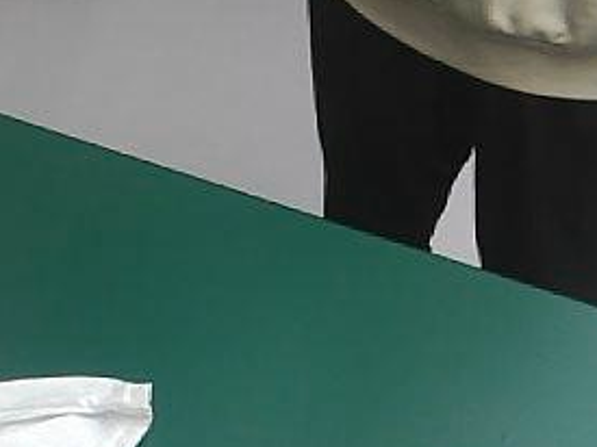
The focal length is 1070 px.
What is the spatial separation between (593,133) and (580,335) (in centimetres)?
34.9

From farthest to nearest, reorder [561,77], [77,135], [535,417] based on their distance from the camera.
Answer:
[77,135] > [561,77] > [535,417]

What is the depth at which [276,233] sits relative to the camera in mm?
802

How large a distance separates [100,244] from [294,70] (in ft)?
4.920

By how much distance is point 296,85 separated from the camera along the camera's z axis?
219.3 cm

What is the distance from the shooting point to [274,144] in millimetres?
2049

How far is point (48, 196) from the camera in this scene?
805 millimetres

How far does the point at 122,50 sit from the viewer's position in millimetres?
2224

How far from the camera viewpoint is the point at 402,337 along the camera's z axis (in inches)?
29.10

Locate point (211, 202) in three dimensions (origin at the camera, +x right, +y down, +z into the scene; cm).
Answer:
(-6.7, -1.6, 81.9)

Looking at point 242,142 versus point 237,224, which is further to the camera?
point 242,142

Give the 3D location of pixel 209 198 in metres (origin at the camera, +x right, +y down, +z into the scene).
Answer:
(-0.068, -0.019, 0.822)

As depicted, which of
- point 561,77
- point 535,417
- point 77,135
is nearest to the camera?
point 535,417

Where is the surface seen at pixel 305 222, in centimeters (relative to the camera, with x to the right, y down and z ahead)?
(0.5, -0.1, 81.3)

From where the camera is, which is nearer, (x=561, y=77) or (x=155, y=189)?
(x=155, y=189)

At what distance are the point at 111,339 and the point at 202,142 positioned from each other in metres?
1.346

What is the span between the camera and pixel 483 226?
3.874 ft

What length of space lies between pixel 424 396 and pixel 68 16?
178.5 cm

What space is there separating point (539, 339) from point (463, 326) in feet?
0.169

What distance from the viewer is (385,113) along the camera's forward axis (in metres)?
1.126

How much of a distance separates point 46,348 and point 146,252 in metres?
0.112

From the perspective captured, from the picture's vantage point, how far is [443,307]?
2.511 feet

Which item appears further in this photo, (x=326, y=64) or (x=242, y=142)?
(x=242, y=142)
